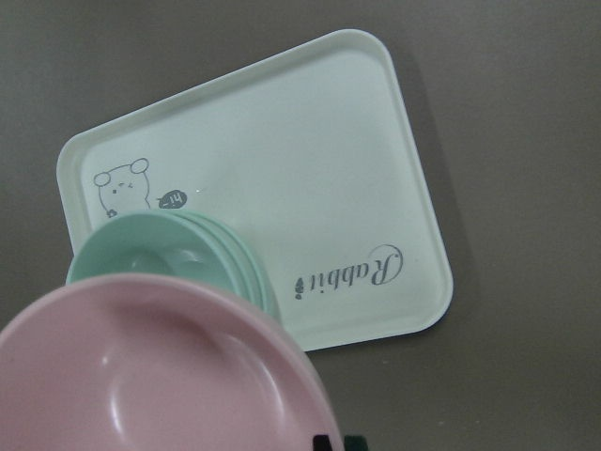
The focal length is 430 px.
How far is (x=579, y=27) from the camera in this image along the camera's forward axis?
0.906ft

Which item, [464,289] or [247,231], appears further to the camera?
[247,231]

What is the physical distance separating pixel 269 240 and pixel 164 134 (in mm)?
128

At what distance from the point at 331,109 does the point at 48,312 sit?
0.739ft

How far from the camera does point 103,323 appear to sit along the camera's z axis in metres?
0.20

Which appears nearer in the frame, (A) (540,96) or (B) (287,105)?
(A) (540,96)

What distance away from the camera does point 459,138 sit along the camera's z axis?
299mm

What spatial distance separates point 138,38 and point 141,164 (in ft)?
0.35

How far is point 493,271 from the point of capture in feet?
0.97

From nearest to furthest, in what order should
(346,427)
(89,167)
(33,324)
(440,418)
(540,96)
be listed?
(33,324)
(540,96)
(440,418)
(346,427)
(89,167)

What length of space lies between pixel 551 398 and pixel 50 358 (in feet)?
0.98

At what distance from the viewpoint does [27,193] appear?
0.41m

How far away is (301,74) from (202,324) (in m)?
0.21

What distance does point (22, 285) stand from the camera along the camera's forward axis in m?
0.42

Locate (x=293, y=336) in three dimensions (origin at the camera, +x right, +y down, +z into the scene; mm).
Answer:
(-6, 87, 334)

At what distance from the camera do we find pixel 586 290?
28.0 cm

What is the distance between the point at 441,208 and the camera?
304 mm

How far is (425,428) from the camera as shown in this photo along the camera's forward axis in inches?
12.26

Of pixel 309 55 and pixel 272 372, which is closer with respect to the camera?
pixel 272 372

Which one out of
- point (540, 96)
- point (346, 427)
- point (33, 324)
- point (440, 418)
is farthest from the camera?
point (346, 427)

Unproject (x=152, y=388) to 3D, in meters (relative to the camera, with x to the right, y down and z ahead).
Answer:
(-0.072, 0.080, 0.210)

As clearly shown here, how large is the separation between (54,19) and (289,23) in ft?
0.75

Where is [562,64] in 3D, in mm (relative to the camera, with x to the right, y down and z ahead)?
(168, -103, 280)
